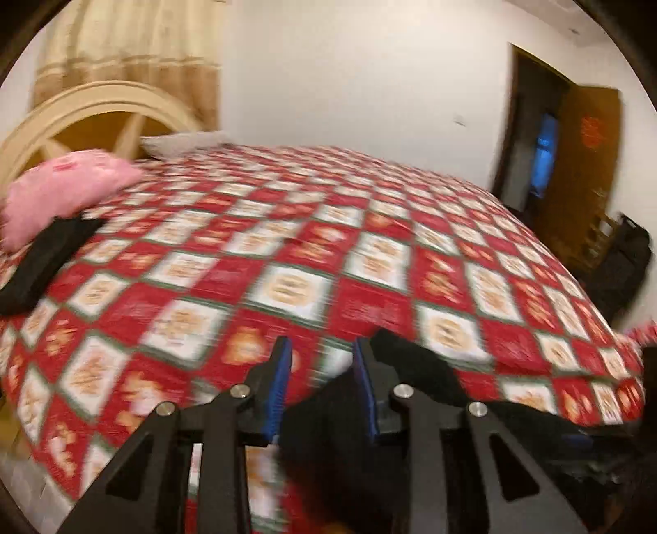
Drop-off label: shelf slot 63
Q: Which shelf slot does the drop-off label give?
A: Slot 63
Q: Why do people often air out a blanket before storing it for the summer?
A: Airing it out removes moisture so it does not get musty or mouldy in storage.
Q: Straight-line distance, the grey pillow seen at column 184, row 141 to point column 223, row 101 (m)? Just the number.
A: 0.80
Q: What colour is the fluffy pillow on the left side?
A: Pink
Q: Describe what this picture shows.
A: A black two-jawed gripper reaches towards dark cloth on a bed with a red and white checked cover, in a white-walled room with an open wooden door.
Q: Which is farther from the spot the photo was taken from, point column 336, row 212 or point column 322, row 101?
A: point column 322, row 101
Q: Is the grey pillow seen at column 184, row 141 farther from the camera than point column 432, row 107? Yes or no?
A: No
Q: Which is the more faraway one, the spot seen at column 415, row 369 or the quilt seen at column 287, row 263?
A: quilt
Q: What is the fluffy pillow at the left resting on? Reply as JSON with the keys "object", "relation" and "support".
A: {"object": "fluffy pillow", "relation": "on", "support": "bed"}
